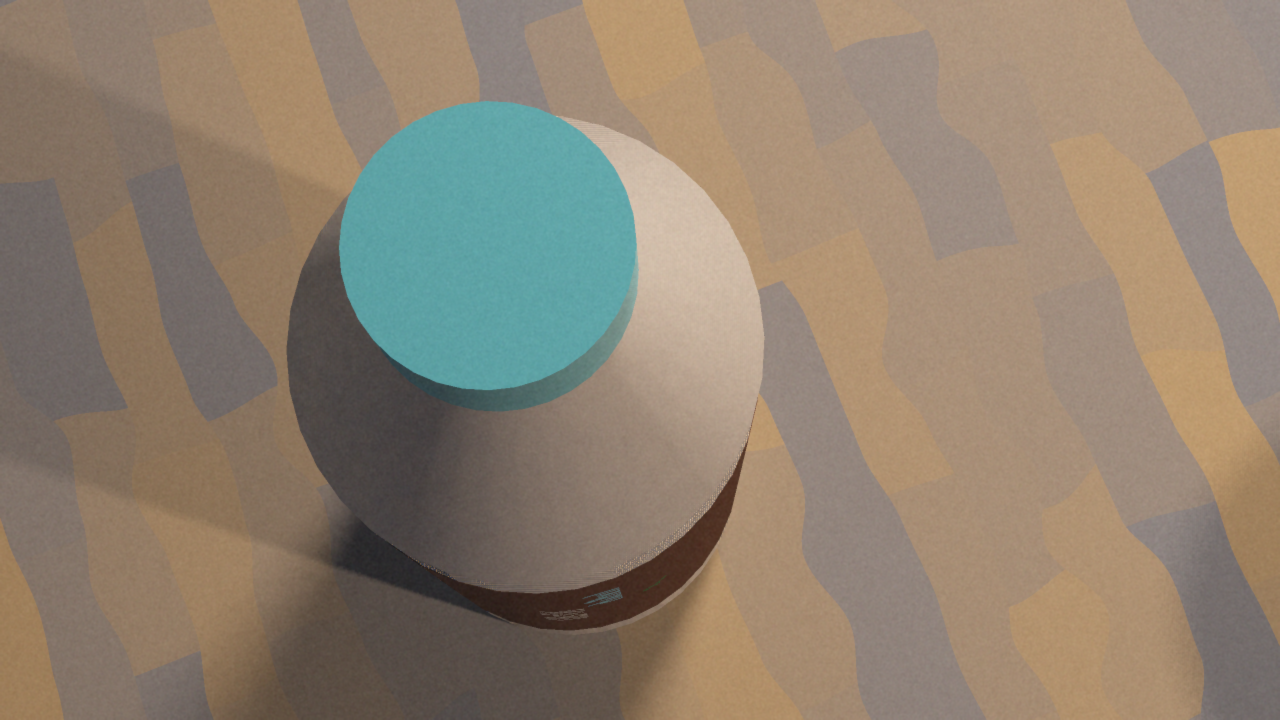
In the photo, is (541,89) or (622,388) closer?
(622,388)

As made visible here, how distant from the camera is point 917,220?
1.216 ft

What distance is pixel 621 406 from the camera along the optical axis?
223mm

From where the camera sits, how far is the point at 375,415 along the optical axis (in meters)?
0.228

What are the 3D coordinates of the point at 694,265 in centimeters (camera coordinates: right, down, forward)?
(0.6, -1.1, 23.5)

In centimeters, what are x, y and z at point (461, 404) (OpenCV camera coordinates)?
(-1.9, 0.5, 20.8)

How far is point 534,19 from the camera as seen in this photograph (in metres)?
0.380

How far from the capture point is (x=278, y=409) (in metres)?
0.366

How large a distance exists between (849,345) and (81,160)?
0.489 feet

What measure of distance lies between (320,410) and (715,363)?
0.048m

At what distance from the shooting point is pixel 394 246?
200mm

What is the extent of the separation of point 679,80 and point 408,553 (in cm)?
15.7

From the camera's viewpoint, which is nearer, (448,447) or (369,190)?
(369,190)

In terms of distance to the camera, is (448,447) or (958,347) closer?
(448,447)

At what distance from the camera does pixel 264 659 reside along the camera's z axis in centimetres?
35.7

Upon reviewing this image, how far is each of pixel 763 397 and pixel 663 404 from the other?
137mm

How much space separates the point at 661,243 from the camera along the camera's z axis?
0.752 ft
